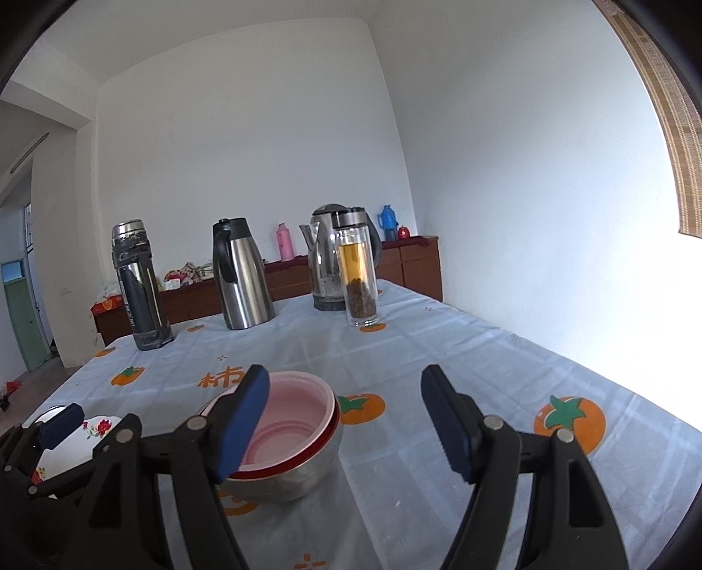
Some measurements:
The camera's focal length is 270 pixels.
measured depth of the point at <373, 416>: 257 mm
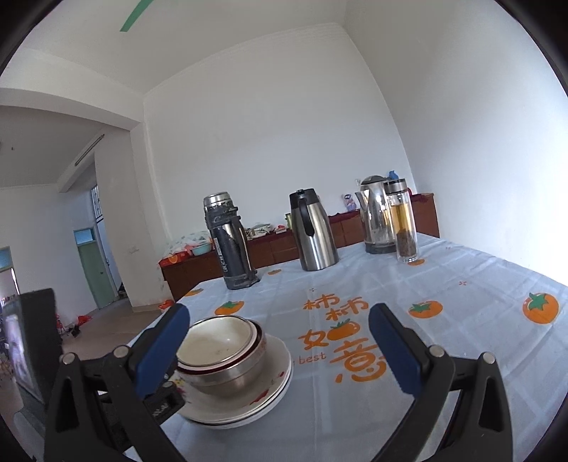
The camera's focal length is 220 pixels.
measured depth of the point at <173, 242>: 2880 mm
